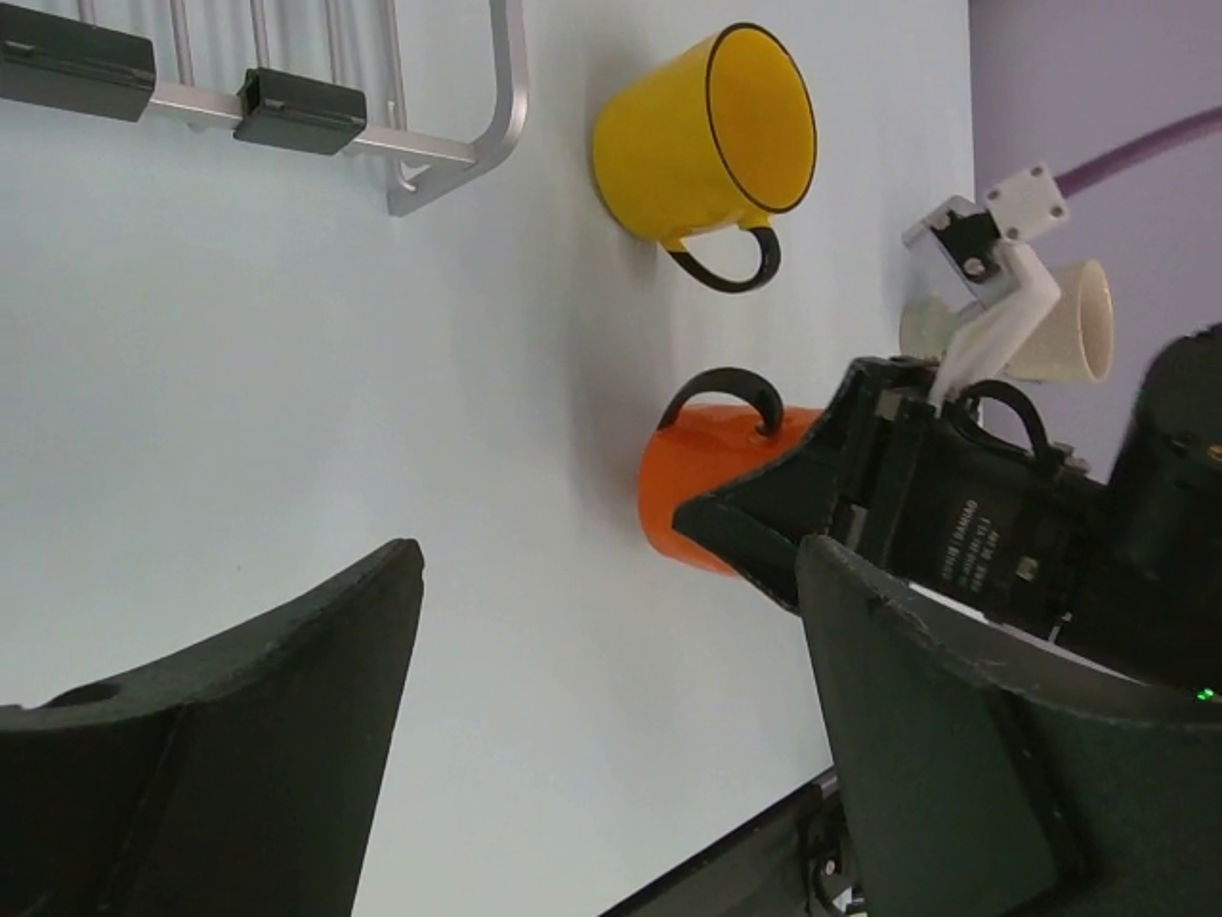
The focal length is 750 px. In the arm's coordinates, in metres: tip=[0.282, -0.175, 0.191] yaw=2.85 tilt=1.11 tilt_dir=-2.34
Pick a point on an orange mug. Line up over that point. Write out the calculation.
Orange mug: pixel (701, 447)
Where the gripper would land: (283, 525)
Gap right in the image ≈ 0.166 m
Gap up in the image ≈ 0.033 m
Image right, in the arm's axes = (cos(yaw), sin(yaw)) = (cos(2.85), sin(2.85)) = (-0.958, 0.287)
Image up, in the arm's axes = (-sin(yaw), cos(yaw)) = (-0.287, -0.958)
Move = gap right · image right + gap up · image up = 0.166 · (-0.958, 0.287) + 0.033 · (-0.287, -0.958) = (-0.168, 0.016) m
Target = tip + move = (0.282, -0.175) + (-0.168, 0.016) = (0.114, -0.159) m
Distance to move = √((-0.168)² + 0.016²) = 0.169 m
Already lined up (within 0.02 m)? 0.169 ≥ 0.02, so no
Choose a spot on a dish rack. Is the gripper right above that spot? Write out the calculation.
Dish rack: pixel (62, 62)
Where the gripper would land: (283, 525)
Gap right in the image ≈ -0.080 m
Gap up in the image ≈ 0.114 m
Image right, in the arm's axes = (cos(yaw), sin(yaw)) = (cos(2.85), sin(2.85)) = (-0.958, 0.287)
Image up, in the arm's axes = (-sin(yaw), cos(yaw)) = (-0.287, -0.958)
Move = gap right · image right + gap up · image up = -0.080 · (-0.958, 0.287) + 0.114 · (-0.287, -0.958) = (0.044, -0.132) m
Target = tip + move = (0.282, -0.175) + (0.044, -0.132) = (0.326, -0.307) m
Distance to move = √(0.044² + (-0.132)²) = 0.139 m
Lined up (within 0.02 m)? 0.139 ≥ 0.02, so no
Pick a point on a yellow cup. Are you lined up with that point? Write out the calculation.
Yellow cup: pixel (707, 144)
Where the gripper would land: (283, 525)
Gap right in the image ≈ 0.154 m
Gap up in the image ≈ 0.169 m
Image right, in the arm's axes = (cos(yaw), sin(yaw)) = (cos(2.85), sin(2.85)) = (-0.958, 0.287)
Image up, in the arm's axes = (-sin(yaw), cos(yaw)) = (-0.287, -0.958)
Move = gap right · image right + gap up · image up = 0.154 · (-0.958, 0.287) + 0.169 · (-0.287, -0.958) = (-0.196, -0.118) m
Target = tip + move = (0.282, -0.175) + (-0.196, -0.118) = (0.086, -0.293) m
Distance to move = √((-0.196)² + (-0.118)²) = 0.229 m
Lined up (within 0.02 m)? 0.229 ≥ 0.02, so no
